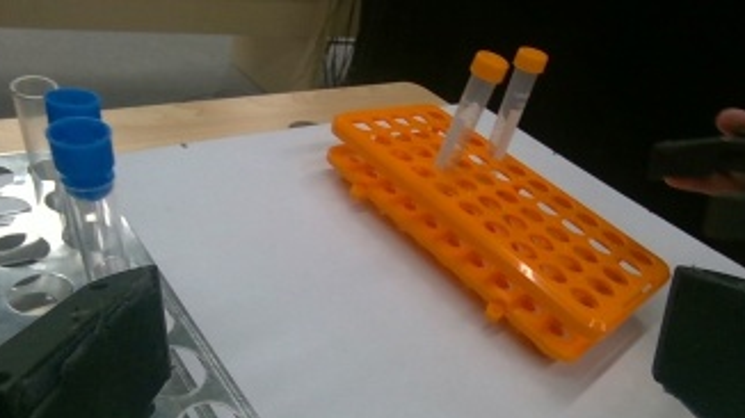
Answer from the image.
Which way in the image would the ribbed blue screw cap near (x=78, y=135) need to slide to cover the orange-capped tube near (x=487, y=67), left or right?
right
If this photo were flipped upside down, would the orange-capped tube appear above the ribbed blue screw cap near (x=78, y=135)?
no
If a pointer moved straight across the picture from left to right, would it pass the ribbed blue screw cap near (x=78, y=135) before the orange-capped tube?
yes
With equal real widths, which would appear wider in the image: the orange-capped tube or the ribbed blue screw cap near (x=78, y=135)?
the ribbed blue screw cap
